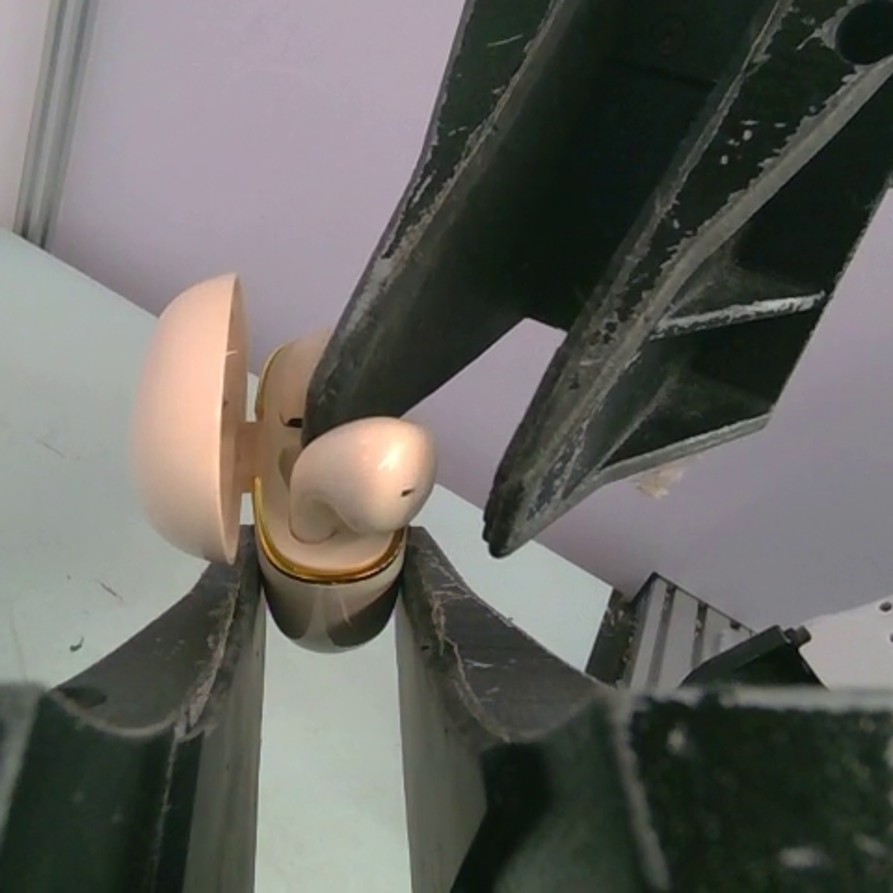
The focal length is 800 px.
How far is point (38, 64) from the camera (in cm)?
77.9
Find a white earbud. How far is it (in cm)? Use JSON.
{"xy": [361, 484], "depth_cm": 9.7}
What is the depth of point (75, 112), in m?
0.82
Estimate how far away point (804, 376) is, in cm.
61.0
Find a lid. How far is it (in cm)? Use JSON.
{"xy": [192, 408], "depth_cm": 10.7}
